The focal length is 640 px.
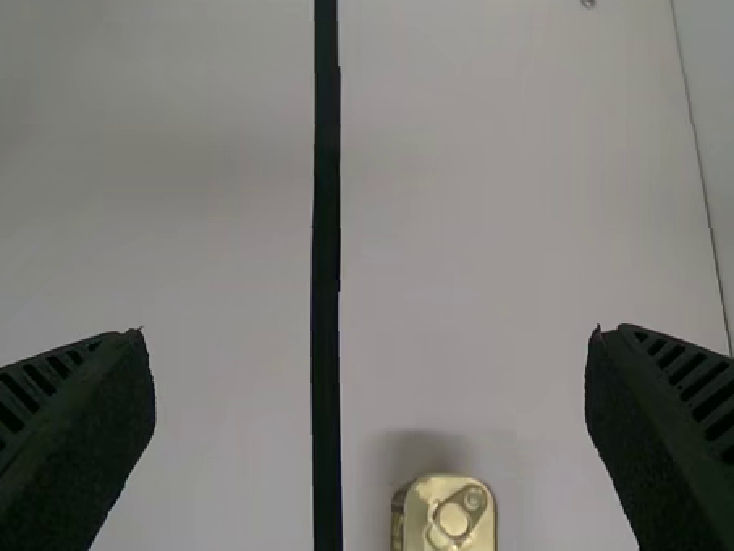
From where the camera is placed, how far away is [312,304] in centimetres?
43.1

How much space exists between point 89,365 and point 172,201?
0.35 metres

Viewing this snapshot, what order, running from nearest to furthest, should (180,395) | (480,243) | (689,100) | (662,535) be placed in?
(662,535) < (180,395) < (480,243) < (689,100)

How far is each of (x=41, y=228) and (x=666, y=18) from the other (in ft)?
1.76

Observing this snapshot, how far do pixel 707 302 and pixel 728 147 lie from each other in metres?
0.13

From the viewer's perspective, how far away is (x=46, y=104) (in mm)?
448

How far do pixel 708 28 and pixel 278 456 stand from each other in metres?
0.48

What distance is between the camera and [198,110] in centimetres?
46.3

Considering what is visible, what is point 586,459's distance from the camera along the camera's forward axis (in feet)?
1.40

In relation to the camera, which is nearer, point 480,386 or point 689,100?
point 480,386

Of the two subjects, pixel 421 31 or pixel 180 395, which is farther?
pixel 421 31

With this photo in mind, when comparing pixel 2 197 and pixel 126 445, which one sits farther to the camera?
pixel 2 197

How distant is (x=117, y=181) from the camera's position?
1.437 ft

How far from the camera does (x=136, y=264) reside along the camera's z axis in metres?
0.42

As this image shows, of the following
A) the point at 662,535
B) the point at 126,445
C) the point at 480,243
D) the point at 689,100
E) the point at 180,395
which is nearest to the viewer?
the point at 662,535

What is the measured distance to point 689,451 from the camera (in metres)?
0.08

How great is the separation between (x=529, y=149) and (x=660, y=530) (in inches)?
17.51

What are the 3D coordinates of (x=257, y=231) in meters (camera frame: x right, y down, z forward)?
(-0.074, -0.029, 0.441)

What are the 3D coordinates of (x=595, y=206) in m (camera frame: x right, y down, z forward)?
(0.179, -0.055, 0.489)

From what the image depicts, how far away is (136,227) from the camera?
430mm

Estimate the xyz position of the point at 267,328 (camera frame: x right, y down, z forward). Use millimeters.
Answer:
(-65, 35, 422)

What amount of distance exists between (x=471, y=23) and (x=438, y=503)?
37.9cm

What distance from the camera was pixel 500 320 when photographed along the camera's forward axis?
44.8 centimetres
